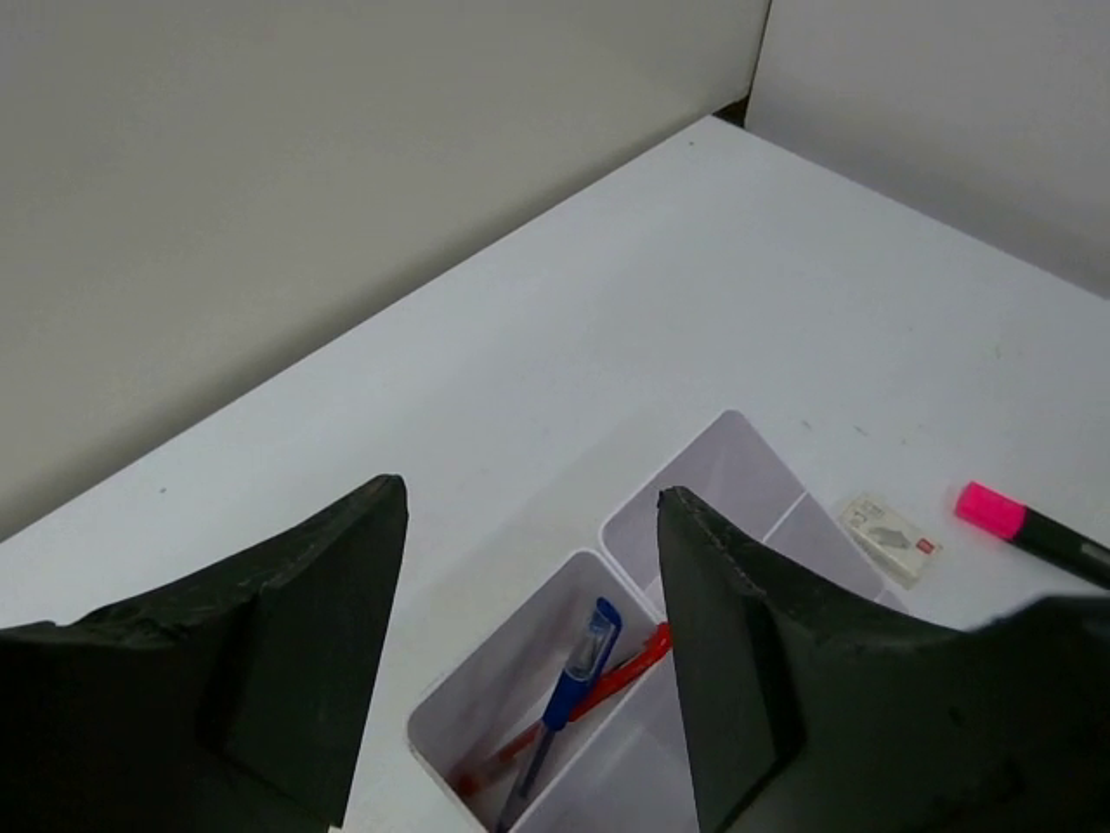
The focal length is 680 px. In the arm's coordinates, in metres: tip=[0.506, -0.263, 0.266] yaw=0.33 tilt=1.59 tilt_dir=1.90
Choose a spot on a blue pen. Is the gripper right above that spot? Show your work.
Blue pen: at (576, 674)
Where the gripper would land: (537, 733)
Gap right in the picture ≈ 0.015 m
Gap up in the picture ≈ 0.013 m
Picture right, in the arm's axes = (cos(yaw), sin(yaw)) = (cos(0.33), sin(0.33)) = (0.946, 0.324)
Picture up, in the arm's axes = (-sin(yaw), cos(yaw)) = (-0.324, 0.946)
Move = gap right × picture right + gap up × picture up = 0.015 × (0.946, 0.324) + 0.013 × (-0.324, 0.946) = (0.010, 0.017) m
New position = tip + move = (0.506, -0.263) + (0.010, 0.017) = (0.516, -0.246) m
Distance to move = √(0.010² + 0.017²) = 0.01972 m
Lined up (within 0.02 m)? 0.01972 < 0.02, so yes
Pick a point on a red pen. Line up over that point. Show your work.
Red pen: at (628, 669)
Where the gripper would land: (537, 733)
Gap right in the picture ≈ 0.035 m
Gap up in the picture ≈ 0.013 m
Picture right, in the arm's axes = (cos(yaw), sin(yaw)) = (cos(0.33), sin(0.33)) = (0.946, 0.324)
Picture up, in the arm's axes = (-sin(yaw), cos(yaw)) = (-0.324, 0.946)
Move = gap right × picture right + gap up × picture up = 0.035 × (0.946, 0.324) + 0.013 × (-0.324, 0.946) = (0.029, 0.024) m
New position = tip + move = (0.506, -0.263) + (0.029, 0.024) = (0.535, -0.239) m
Distance to move = √(0.029² + 0.024²) = 0.038 m
Lined up to begin with (within 0.02 m)? 0.038 ≥ 0.02, so no
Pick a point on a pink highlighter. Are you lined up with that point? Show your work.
Pink highlighter: at (1024, 519)
Where the gripper would land: (537, 733)
Gap right in the picture ≈ 0.290 m
Gap up in the picture ≈ 0.141 m
Picture right, in the arm's axes = (cos(yaw), sin(yaw)) = (cos(0.33), sin(0.33)) = (0.946, 0.324)
Picture up, in the arm's axes = (-sin(yaw), cos(yaw)) = (-0.324, 0.946)
Move = gap right × picture right + gap up × picture up = 0.290 × (0.946, 0.324) + 0.141 × (-0.324, 0.946) = (0.229, 0.227) m
New position = tip + move = (0.506, -0.263) + (0.229, 0.227) = (0.735, -0.036) m
Distance to move = √(0.229² + 0.227²) = 0.322 m
Lined up (within 0.02 m)? 0.322 ≥ 0.02, so no
